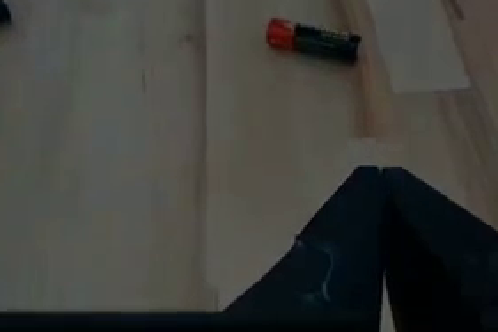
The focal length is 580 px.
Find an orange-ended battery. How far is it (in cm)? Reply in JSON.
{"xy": [314, 39], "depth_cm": 29.7}
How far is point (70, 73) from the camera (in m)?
0.289
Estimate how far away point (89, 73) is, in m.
0.290
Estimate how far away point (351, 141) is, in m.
0.270
